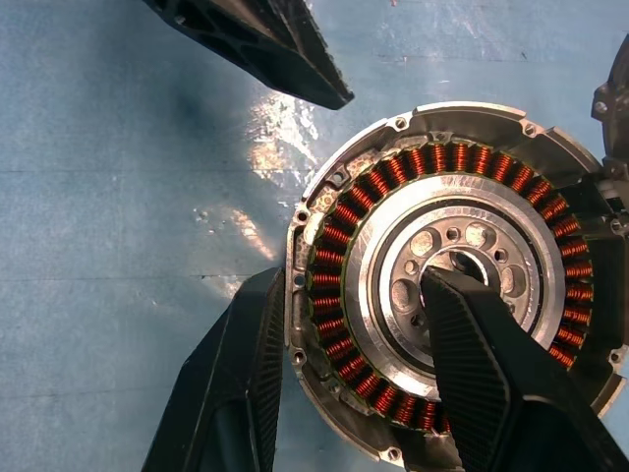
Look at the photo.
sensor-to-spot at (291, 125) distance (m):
0.142
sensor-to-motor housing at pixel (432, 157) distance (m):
0.107
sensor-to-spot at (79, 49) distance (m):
0.135
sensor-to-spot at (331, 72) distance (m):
0.091
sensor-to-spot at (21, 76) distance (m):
0.132
